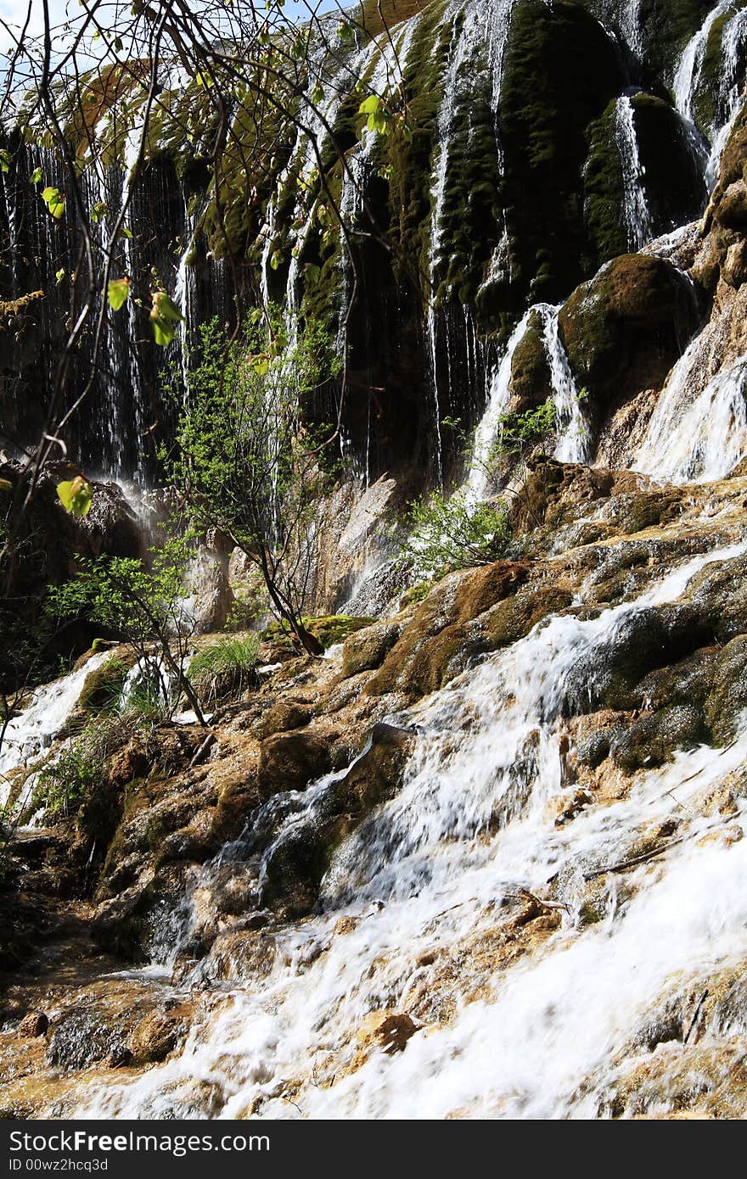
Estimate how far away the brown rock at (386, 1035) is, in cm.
408.6
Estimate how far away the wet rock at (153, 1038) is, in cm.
487.9
